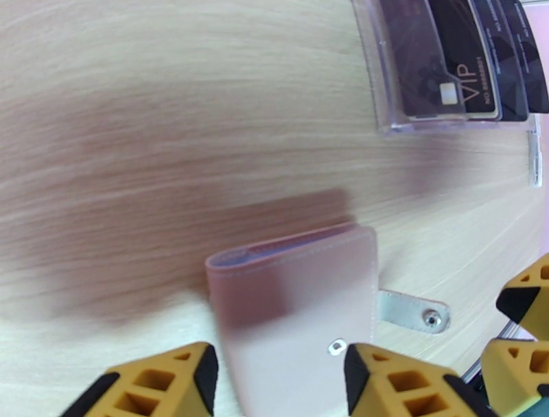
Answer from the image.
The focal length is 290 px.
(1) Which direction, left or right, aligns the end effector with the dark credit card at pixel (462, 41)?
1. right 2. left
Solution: 1
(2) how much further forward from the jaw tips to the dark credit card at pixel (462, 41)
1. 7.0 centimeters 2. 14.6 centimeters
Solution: 1
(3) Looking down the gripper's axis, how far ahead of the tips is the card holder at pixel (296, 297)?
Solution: 2.3 centimeters
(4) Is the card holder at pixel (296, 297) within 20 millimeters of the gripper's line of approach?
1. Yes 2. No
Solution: 1
